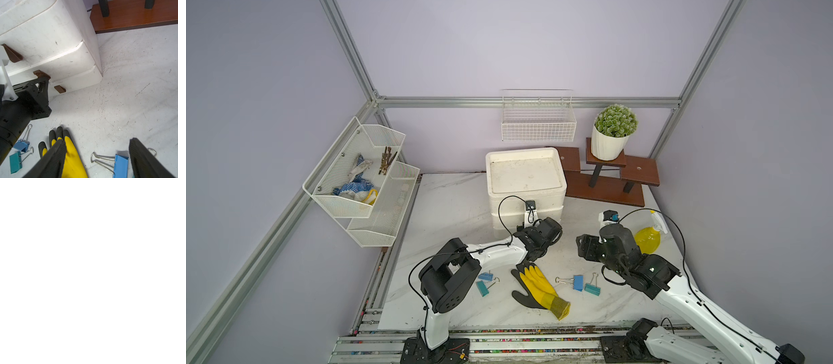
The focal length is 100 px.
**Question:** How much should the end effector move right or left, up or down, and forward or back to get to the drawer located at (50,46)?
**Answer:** 9.0 cm left, 6.6 cm up and 14.4 cm forward.

